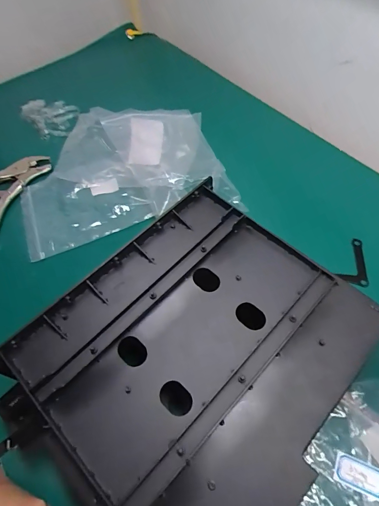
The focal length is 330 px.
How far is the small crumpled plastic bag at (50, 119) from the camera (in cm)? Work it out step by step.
Opposite edges: (20, 113), (79, 113)
Actual size ≈ 13.1 cm
Size in the image = 79 − 20 = 59 px
Depth = focal length × actual size / size in the image = 330 × 13.1 / 59 = 73.3 cm
